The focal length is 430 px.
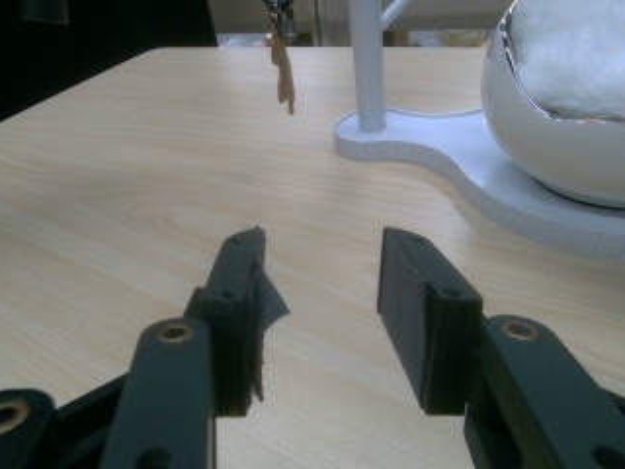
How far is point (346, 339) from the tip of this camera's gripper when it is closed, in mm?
93

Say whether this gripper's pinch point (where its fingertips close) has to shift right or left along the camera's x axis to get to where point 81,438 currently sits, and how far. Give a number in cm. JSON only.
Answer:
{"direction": "left", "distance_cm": 3.5}

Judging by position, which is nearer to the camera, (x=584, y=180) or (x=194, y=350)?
(x=194, y=350)

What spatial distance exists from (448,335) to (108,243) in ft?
0.841

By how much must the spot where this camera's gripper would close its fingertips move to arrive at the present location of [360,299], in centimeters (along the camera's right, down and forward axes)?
(2.2, 2.6, 9.8)

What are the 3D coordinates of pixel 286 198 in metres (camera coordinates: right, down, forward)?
(-0.018, -0.024, 0.288)

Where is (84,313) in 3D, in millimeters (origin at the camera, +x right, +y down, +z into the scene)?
(-127, 44, 228)

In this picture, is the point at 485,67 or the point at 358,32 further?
the point at 358,32

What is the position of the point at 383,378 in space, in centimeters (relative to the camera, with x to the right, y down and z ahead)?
(2.9, 5.9, 17.7)

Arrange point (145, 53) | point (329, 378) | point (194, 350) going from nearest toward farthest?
point (194, 350) < point (329, 378) < point (145, 53)

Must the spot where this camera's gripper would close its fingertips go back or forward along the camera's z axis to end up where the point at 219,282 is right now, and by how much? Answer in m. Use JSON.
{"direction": "back", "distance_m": 0.035}

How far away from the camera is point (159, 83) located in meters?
0.519

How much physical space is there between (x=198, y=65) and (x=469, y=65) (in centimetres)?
33.6

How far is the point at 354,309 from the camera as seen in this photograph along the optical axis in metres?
0.207

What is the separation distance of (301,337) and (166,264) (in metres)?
0.102

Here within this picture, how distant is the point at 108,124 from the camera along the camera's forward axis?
441 millimetres

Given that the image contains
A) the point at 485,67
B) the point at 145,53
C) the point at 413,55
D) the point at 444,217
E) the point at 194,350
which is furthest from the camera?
the point at 145,53

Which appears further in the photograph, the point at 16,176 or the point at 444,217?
the point at 16,176

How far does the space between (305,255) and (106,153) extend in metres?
0.253

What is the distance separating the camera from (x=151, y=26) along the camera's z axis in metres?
1.046

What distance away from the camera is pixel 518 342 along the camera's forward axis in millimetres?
68

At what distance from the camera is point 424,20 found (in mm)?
1577

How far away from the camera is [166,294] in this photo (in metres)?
0.231

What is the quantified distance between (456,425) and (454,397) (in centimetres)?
9.3

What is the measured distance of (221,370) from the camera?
7.3 cm

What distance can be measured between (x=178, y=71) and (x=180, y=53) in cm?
8.5

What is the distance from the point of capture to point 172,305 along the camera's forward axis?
0.735 feet
